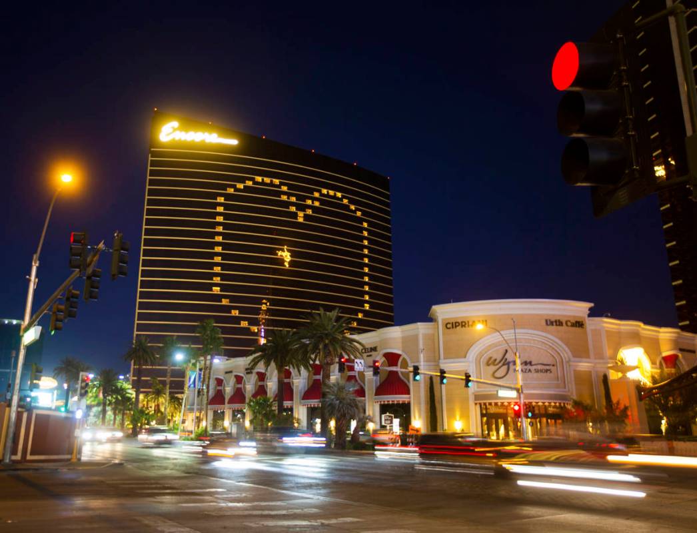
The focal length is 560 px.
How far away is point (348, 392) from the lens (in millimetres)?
52938

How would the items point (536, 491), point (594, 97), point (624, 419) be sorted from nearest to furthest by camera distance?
point (594, 97), point (536, 491), point (624, 419)

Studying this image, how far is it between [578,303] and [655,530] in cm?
5254

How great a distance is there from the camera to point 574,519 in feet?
41.0

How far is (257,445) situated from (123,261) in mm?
27598

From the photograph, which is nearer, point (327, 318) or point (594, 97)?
point (594, 97)

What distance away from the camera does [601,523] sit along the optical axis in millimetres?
11938

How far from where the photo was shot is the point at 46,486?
62.3 feet

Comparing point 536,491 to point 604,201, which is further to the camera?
point 536,491

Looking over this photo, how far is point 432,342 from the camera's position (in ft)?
208

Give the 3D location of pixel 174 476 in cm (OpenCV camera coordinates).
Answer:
(-728, 876, 2338)

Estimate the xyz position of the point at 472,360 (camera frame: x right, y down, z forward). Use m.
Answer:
(13.27, 10.07, 59.72)

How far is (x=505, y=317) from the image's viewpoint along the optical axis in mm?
59469

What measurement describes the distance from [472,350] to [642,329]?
2310 centimetres

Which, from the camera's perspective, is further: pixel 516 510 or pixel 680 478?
pixel 680 478

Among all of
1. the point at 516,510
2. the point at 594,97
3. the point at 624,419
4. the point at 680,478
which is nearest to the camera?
the point at 594,97

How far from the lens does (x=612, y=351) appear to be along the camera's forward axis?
61812 millimetres

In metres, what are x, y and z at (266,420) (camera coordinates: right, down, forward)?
(-9.52, 18.00, 65.25)

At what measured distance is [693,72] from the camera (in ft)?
13.3

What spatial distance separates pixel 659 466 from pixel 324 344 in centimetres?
3231

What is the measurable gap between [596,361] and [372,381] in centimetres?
2497

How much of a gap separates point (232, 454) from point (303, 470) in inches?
420

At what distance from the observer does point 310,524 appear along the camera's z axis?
11852 millimetres
